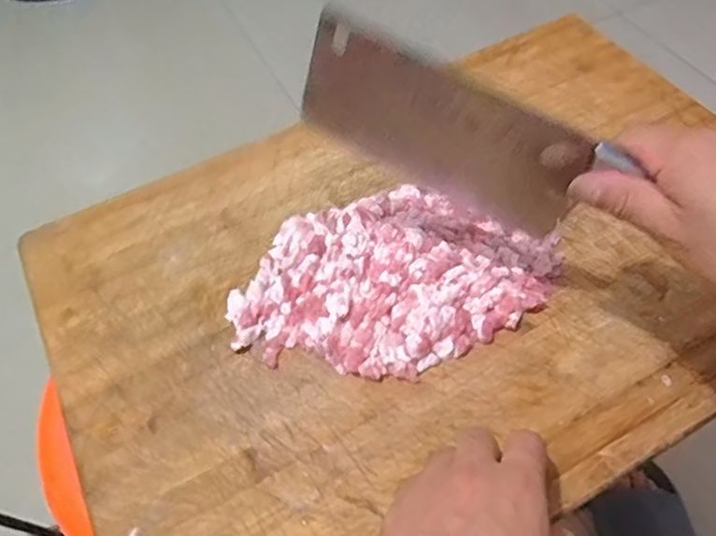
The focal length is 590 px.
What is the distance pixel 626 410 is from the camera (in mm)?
385

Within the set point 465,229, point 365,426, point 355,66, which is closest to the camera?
point 355,66

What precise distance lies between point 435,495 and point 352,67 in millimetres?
240

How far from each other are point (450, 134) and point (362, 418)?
0.192m

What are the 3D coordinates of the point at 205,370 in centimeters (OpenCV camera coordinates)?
(-10.8, 7.2, 41.5)

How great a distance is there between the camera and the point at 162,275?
0.463 meters

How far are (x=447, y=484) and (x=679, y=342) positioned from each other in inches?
8.65

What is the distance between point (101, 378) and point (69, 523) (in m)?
0.097

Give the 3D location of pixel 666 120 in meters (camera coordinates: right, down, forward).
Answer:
(0.280, -0.133, 0.533)

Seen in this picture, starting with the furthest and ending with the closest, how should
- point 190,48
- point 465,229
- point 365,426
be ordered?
point 190,48, point 465,229, point 365,426

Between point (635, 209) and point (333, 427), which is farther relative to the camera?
point (333, 427)

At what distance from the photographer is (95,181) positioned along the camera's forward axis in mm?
1413

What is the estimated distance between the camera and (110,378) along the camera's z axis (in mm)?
416

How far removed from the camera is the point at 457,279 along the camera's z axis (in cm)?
43.1

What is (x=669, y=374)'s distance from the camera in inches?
15.61

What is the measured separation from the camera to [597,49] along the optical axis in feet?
1.964

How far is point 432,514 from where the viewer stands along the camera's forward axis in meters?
0.282

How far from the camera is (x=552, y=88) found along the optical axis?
565 mm

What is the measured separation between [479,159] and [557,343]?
149 mm

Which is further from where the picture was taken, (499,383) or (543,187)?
(499,383)

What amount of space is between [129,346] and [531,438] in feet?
0.935

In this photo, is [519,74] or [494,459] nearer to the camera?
[494,459]

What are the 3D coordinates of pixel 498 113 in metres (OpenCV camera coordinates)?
(0.080, -0.088, 0.333)
